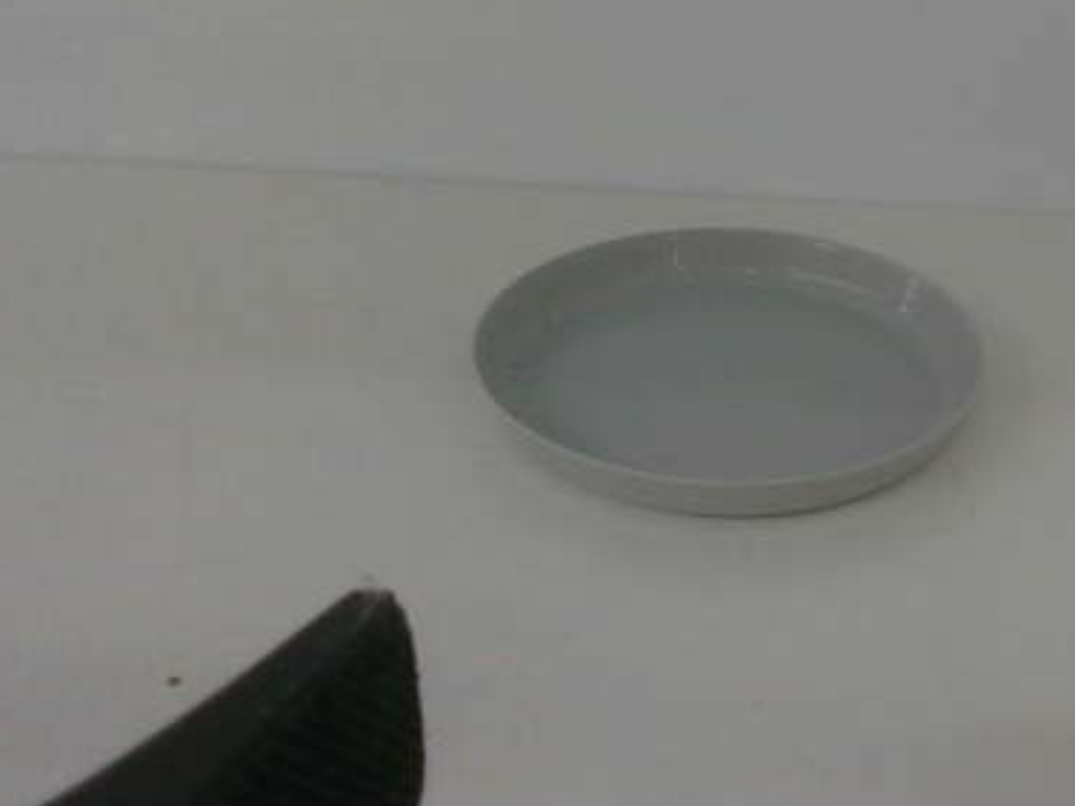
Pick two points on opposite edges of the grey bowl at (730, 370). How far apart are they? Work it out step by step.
Actual span ≈ 17.8 cm
Opposite edges: (478, 371), (979, 371)
Apparent span = 979 - 478 = 501 px
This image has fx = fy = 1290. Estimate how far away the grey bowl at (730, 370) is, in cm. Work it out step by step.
Depth = focal length · actual span / apparent span = 1290 · 17.8 / 501 = 45.8 cm
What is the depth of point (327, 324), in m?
0.505
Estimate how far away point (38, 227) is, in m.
0.571
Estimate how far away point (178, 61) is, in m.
0.612
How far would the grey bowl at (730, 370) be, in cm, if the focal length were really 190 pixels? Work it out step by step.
Depth = focal length · actual span / apparent span = 190 · 17.8 / 501 = 6.8 cm
